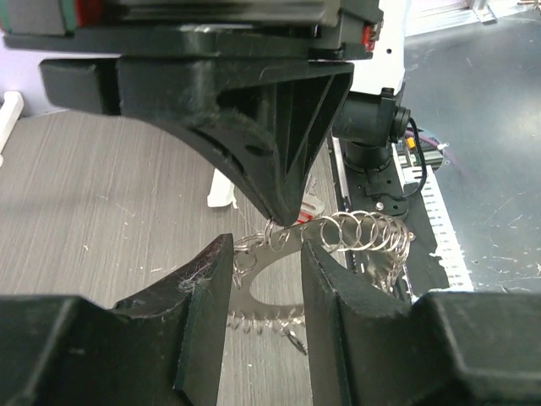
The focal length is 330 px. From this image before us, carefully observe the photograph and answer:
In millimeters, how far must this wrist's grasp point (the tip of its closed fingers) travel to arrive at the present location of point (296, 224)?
36

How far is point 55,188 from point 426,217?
0.618 m

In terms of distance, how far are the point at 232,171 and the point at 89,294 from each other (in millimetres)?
452

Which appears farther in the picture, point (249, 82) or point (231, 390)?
point (231, 390)

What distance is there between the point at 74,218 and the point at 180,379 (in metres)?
0.572

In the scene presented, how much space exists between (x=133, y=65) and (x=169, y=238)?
45.5cm

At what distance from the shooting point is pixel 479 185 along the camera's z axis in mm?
435

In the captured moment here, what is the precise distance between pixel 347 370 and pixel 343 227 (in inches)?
4.81

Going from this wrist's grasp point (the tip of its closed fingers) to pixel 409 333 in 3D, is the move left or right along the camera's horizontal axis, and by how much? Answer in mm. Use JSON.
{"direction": "right", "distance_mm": 20}

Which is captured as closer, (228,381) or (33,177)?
(228,381)

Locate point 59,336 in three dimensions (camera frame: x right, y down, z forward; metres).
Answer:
(-0.022, 0.013, 0.034)

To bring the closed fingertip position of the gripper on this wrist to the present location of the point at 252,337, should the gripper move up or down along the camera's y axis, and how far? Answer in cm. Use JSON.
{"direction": "down", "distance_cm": 14.6}

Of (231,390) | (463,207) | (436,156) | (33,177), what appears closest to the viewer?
(231,390)

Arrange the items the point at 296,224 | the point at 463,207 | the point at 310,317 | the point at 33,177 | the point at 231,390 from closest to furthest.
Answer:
the point at 310,317 → the point at 296,224 → the point at 231,390 → the point at 463,207 → the point at 33,177

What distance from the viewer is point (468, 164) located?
1.485 ft

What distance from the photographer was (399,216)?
0.432 meters

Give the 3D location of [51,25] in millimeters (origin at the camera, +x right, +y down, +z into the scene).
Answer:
(-46, -38, 69)

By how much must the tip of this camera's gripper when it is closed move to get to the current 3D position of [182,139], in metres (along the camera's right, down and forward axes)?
(-0.028, -0.039, -0.036)

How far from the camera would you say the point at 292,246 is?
17.9 centimetres

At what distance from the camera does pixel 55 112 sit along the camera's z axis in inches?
29.94

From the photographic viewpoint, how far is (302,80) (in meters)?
0.125

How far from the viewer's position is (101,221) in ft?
1.760

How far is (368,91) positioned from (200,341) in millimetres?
332

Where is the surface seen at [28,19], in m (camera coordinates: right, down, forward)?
(-0.053, -0.040, 0.072)

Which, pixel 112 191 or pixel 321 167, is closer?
pixel 321 167

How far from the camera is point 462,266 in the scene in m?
0.391

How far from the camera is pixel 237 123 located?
7.3 cm
